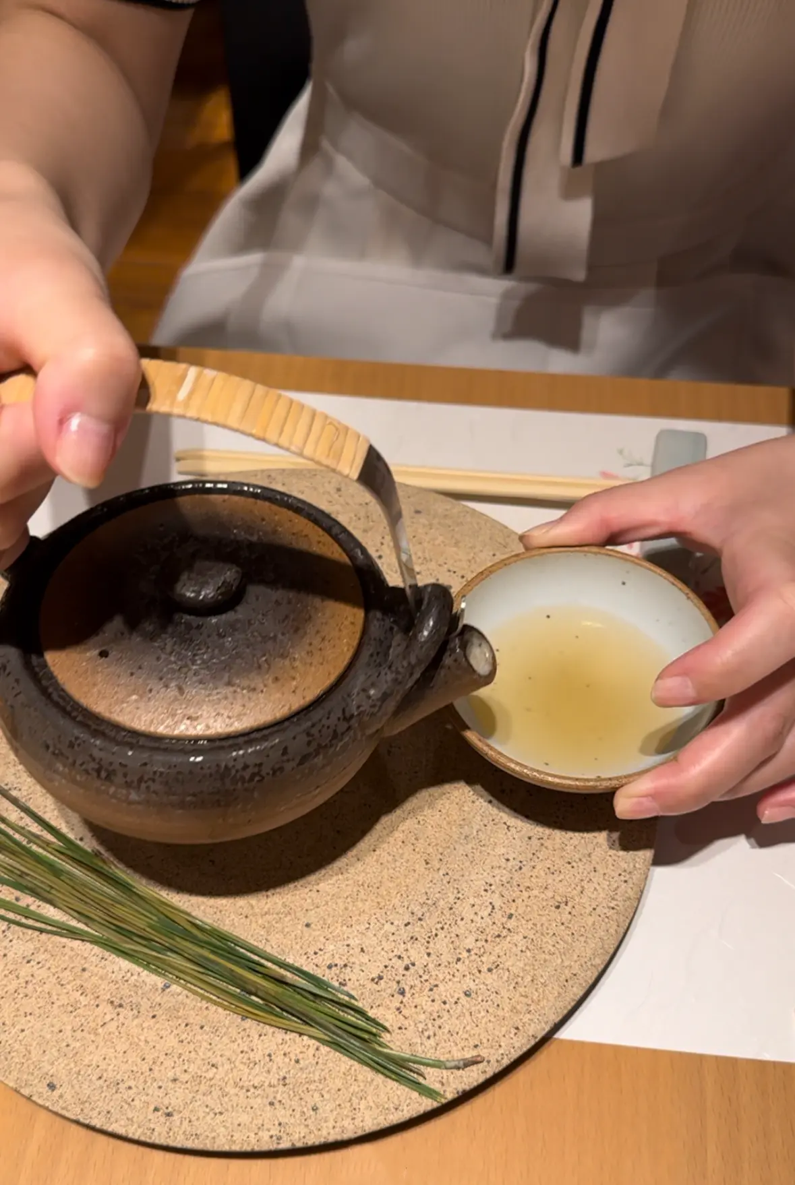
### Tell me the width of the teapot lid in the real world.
8 centimetres.

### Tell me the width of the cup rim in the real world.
7 centimetres.

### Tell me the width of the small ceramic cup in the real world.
7 centimetres.

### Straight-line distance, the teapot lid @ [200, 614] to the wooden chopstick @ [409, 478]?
14 centimetres.

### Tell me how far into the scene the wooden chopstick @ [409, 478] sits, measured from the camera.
43 centimetres.

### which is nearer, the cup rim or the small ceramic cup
The cup rim.

